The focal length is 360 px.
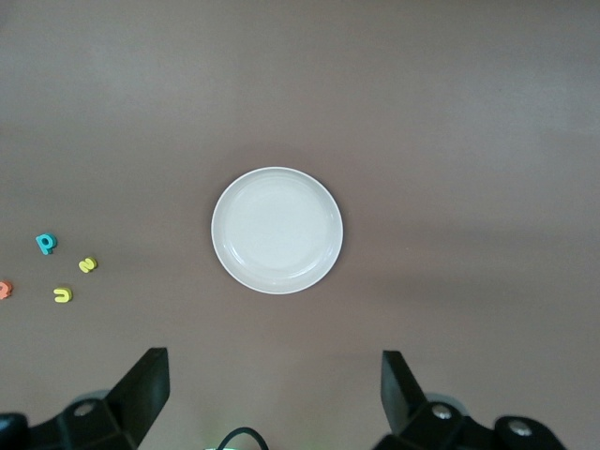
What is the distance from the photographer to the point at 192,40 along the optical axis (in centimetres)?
50.8

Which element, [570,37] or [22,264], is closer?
[570,37]

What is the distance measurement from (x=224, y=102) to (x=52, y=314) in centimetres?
46.8

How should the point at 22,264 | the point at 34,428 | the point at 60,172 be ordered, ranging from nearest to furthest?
the point at 34,428 → the point at 60,172 → the point at 22,264

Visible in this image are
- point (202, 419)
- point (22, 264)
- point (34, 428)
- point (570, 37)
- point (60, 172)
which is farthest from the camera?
point (202, 419)

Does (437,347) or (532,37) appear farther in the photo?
(437,347)

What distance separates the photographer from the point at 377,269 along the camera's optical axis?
583 millimetres

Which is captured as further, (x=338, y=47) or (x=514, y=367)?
(x=514, y=367)

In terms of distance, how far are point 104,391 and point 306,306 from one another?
15.94 inches

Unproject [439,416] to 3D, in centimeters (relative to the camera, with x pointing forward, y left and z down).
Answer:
(10.2, -3.9, 5.4)

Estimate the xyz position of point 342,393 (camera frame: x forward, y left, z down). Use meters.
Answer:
(0.640, -0.071, 0.296)

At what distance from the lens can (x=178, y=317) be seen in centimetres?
61.3

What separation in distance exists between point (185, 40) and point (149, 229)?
0.939 feet

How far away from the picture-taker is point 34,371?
646 millimetres

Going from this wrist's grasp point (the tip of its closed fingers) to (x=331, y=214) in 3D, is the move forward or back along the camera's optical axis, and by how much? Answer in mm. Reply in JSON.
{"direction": "forward", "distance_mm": 384}

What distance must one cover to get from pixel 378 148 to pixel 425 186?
0.09 m

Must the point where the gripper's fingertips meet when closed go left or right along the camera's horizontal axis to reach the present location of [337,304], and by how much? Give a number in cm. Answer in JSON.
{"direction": "right", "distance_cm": 6.8}

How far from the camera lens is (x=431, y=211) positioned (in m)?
0.56

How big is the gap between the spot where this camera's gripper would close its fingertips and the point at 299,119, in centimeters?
42.6

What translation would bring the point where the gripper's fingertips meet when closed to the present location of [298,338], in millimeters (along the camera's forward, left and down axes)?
(453, -4, 132)

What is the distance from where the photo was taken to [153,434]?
674 mm

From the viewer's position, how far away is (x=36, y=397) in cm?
65.9

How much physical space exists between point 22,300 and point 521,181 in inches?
32.88

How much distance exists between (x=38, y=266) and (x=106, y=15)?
0.41m

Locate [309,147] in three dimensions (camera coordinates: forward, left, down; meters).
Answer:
(0.540, -0.011, -0.117)

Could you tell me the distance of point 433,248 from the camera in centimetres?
57.2

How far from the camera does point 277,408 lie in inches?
25.65
